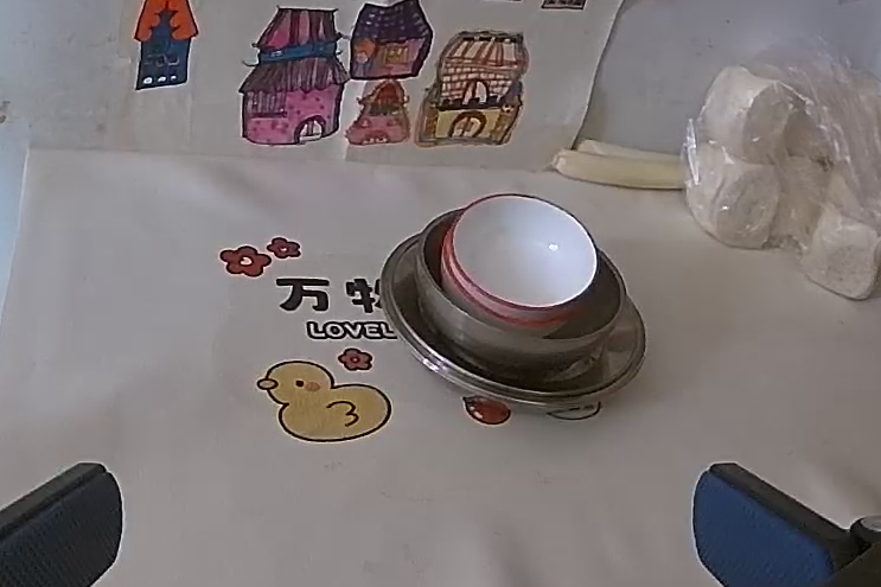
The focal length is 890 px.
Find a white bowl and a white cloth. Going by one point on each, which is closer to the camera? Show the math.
White bowl: at (518, 257), depth ≈ 50.8 cm
White cloth: at (433, 562), depth ≈ 40.6 cm
Comparison: 40.6 < 50.8
Closer: white cloth
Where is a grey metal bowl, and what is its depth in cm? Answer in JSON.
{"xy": [492, 343], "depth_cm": 47.5}
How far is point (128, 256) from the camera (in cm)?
54.4
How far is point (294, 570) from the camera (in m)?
0.39
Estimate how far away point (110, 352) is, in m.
0.47
